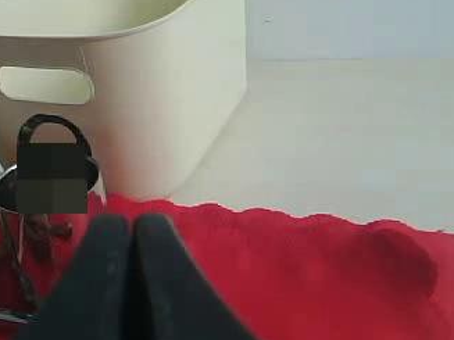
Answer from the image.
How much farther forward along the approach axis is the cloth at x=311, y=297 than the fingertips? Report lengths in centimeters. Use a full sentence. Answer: Only counting the approach direction, the cloth at x=311, y=297 is forward of the fingertip plane by 19.5 centimeters.
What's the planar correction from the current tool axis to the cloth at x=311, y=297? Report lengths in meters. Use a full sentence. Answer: Aligning the claw with the cloth at x=311, y=297 in gripper coordinates takes 0.099 meters right and 0.162 meters down.
